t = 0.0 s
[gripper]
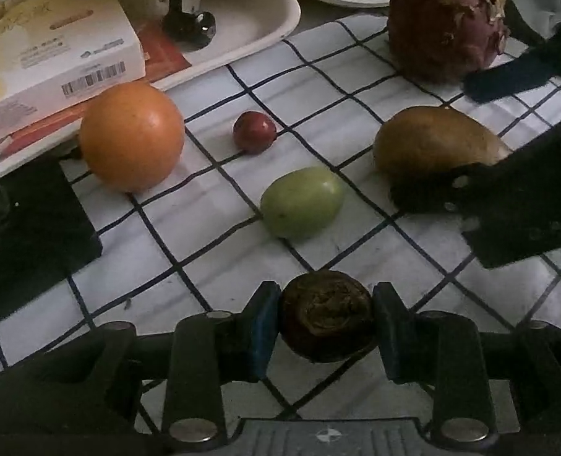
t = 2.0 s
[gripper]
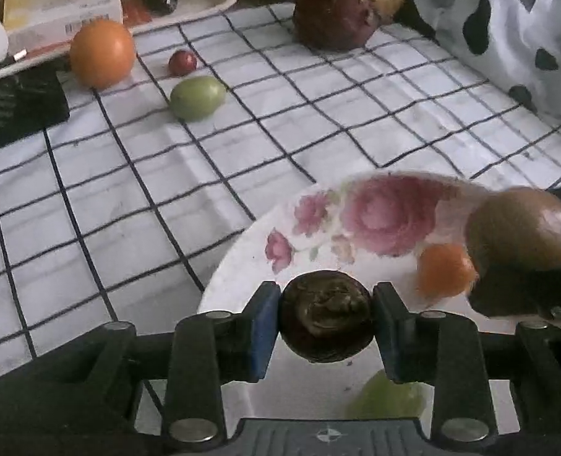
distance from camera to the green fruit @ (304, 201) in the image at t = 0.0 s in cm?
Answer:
19.5
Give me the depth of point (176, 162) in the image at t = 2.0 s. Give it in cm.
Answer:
28.3
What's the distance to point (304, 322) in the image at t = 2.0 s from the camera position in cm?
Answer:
13.8
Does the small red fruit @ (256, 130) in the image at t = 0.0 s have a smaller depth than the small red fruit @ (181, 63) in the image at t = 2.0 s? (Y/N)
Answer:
Y
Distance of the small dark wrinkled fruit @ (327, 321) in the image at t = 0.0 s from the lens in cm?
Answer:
13.7
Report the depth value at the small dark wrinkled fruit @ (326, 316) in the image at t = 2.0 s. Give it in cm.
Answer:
13.8
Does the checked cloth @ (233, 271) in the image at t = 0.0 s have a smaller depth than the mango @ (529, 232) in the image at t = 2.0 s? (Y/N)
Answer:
N
